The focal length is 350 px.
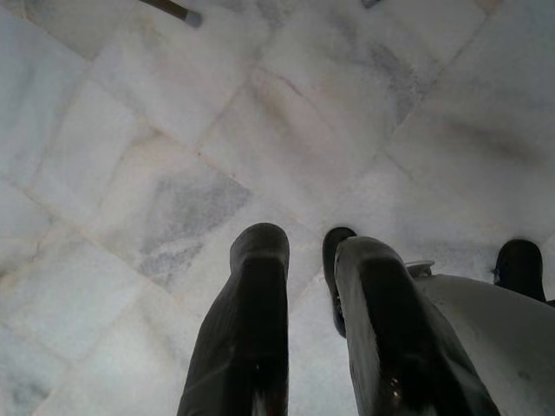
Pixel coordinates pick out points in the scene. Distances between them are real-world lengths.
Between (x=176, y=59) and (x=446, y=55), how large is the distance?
49.6cm

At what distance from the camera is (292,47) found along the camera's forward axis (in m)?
0.65

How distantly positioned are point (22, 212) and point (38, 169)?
93 mm

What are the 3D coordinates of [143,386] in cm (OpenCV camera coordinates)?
(-26.4, 35.2, 67.7)

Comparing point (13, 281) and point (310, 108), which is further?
point (13, 281)

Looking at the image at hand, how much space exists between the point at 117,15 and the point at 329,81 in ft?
1.43

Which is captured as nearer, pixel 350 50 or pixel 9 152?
pixel 350 50

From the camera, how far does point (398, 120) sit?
24.79 inches

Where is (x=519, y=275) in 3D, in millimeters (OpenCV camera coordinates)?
(401, 117, 583)

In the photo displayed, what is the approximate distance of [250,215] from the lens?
65.5 cm

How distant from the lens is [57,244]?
693mm

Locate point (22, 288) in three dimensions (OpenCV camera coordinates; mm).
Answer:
(-513, 165, 699)

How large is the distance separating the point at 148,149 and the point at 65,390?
0.50 meters

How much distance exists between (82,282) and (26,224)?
0.16m

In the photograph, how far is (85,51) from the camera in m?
0.69

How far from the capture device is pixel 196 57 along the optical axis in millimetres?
666

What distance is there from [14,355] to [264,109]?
2.281 ft

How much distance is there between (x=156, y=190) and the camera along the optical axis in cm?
67.3

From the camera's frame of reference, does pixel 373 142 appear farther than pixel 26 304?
No

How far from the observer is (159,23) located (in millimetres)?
675

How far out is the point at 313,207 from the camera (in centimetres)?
64.3
